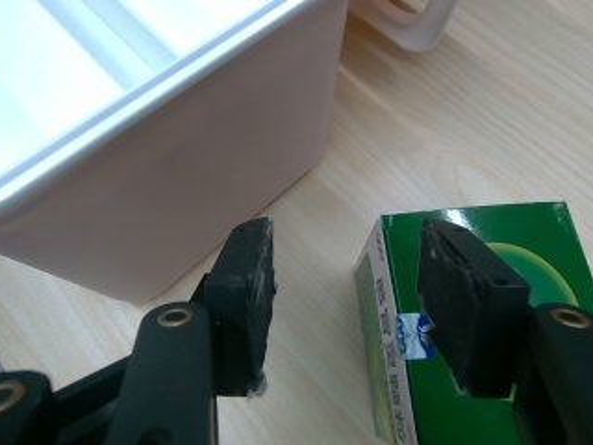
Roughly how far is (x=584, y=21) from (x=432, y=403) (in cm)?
31.5

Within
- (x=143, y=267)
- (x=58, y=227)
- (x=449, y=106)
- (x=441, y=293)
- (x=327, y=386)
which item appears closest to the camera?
(x=441, y=293)

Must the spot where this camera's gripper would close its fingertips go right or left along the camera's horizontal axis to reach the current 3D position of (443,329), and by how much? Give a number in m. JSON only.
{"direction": "right", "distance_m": 0.019}

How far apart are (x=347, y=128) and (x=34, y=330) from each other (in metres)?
0.208

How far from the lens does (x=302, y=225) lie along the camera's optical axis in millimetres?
231

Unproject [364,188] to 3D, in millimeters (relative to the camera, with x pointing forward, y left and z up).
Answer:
(240, -41, 20)

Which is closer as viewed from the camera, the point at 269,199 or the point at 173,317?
the point at 173,317

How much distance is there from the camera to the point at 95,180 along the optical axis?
11.1 cm

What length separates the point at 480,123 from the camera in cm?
25.7

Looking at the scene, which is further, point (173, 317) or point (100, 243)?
point (100, 243)

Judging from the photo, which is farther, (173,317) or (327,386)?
(327,386)

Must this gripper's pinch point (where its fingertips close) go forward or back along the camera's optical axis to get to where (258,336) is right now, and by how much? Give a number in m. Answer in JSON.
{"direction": "back", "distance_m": 0.032}

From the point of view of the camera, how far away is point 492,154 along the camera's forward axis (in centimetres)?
24.9

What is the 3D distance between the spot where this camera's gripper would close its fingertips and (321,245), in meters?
0.115

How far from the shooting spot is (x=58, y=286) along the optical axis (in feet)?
0.715

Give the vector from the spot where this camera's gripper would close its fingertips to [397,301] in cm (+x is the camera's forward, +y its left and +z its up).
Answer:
(2.8, -2.3, -2.1)

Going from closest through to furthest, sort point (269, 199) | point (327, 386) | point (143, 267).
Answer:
point (143, 267)
point (327, 386)
point (269, 199)

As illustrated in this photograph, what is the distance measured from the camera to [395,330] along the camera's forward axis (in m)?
0.140

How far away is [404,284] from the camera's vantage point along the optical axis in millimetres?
142

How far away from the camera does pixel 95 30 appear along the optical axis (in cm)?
14.9

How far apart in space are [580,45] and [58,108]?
0.333 m

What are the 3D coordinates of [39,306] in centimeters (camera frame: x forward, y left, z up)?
(21.4, 13.4, -4.4)

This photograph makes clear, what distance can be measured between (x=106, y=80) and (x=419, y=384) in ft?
0.481

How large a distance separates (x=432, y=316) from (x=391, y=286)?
0.051 meters

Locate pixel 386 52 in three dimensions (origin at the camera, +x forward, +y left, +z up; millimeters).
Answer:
(277, -63, 118)

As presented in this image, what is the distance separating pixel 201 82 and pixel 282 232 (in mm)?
127

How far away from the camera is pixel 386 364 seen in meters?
0.159
